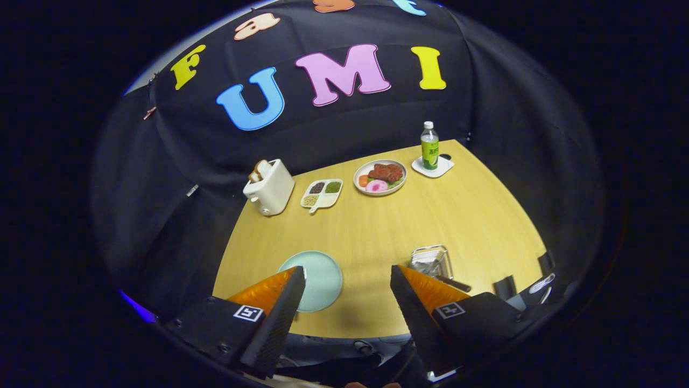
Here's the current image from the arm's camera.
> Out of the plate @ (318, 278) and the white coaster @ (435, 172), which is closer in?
plate
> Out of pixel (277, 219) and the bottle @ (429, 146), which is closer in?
bottle @ (429, 146)
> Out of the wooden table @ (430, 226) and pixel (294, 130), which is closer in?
wooden table @ (430, 226)
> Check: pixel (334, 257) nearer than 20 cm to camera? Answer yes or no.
no
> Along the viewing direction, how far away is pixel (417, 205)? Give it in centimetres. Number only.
52
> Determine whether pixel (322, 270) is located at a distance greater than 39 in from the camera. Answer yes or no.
no
